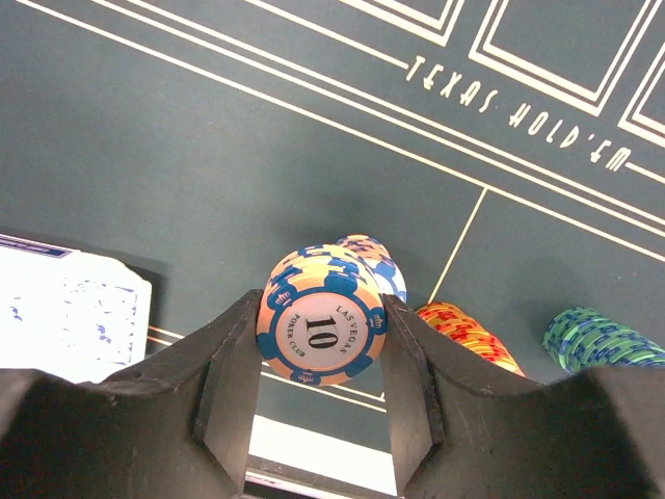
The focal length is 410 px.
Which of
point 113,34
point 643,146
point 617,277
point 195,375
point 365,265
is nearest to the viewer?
point 195,375

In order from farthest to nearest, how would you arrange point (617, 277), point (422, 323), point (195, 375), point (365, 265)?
point (617, 277) → point (365, 265) → point (422, 323) → point (195, 375)

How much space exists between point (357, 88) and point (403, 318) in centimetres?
14.0

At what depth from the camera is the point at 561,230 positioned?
0.236 m

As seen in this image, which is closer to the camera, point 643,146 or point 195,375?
point 195,375

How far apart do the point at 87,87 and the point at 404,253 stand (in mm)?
190

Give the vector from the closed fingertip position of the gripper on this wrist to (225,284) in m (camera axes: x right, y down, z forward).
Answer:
(-0.059, 0.003, 0.092)

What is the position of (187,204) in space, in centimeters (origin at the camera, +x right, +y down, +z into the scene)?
(-7.9, -2.4, 22.6)

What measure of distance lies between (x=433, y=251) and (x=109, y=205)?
0.185 meters

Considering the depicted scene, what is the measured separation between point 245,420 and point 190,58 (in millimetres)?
176

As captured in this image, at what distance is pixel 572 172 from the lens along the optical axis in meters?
0.226

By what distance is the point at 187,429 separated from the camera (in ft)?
0.212

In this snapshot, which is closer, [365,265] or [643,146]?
[365,265]

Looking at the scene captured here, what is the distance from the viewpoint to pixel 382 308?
12.3cm

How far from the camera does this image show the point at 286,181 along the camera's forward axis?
0.733 feet

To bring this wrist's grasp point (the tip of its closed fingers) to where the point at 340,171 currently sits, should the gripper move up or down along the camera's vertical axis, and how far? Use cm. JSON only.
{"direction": "up", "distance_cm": 6.1}

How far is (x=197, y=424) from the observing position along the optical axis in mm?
70

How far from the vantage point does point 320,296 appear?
0.391 feet

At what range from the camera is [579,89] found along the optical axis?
0.212 meters

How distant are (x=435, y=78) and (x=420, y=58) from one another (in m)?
0.013

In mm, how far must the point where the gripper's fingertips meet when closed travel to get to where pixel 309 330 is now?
28

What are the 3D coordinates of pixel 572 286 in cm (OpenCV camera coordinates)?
(14.7, 2.3, 24.7)

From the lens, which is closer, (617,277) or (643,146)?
(643,146)

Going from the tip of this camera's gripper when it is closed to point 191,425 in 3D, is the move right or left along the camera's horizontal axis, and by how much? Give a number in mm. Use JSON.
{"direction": "left", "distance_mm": 20}

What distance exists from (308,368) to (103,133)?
172mm

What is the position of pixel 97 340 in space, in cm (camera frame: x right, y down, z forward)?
(-13.3, 5.3, 23.1)

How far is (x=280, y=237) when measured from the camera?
23.3 cm
